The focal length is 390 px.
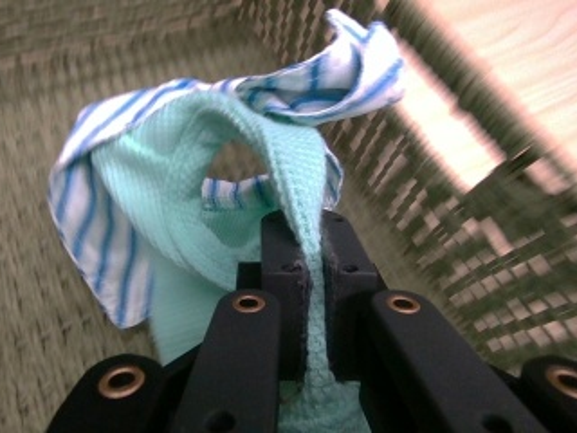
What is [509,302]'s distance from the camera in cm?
18.7

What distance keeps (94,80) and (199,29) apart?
0.091m

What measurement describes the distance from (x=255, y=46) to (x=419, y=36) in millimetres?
167

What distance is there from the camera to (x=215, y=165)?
0.249m

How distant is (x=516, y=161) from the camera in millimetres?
152

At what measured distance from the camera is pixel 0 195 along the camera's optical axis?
0.713 feet

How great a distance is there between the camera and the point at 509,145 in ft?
0.496

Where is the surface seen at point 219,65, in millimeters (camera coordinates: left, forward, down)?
(52, 288, -112)

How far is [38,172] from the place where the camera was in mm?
228

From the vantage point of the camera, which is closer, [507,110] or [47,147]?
[507,110]

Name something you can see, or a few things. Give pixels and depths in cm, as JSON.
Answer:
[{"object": "cloth", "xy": [183, 170], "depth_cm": 12.7}]

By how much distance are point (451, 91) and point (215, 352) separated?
0.148 metres

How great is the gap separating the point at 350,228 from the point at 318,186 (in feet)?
0.046

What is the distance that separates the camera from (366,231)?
24.6cm

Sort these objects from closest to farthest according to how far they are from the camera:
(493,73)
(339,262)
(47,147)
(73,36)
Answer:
(339,262) → (47,147) → (73,36) → (493,73)

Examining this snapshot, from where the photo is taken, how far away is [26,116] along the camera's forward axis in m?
0.243

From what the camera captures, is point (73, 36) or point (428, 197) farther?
point (73, 36)

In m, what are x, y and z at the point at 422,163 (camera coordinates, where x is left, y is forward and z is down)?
(-0.067, 0.200, -0.027)
